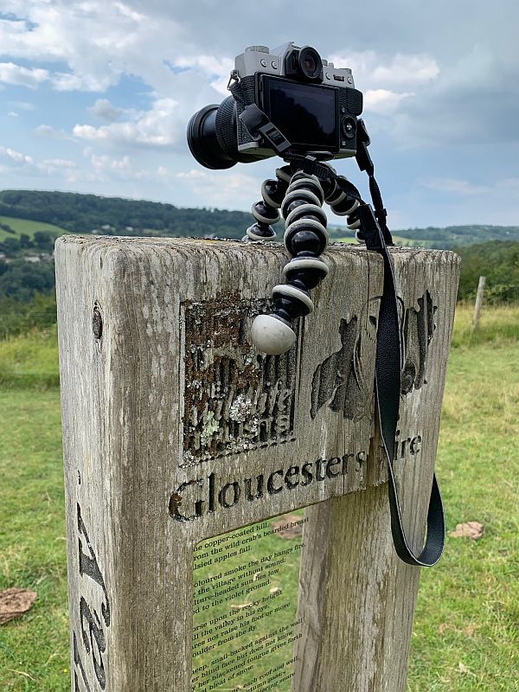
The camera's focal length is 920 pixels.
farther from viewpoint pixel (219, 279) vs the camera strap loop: The camera strap loop.
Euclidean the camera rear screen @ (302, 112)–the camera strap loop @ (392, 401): 23.1 cm.
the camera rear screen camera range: 67.5 cm.
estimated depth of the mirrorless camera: 66.6 cm.
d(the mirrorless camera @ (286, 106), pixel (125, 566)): 34.3 cm.
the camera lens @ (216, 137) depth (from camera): 71.7 cm.
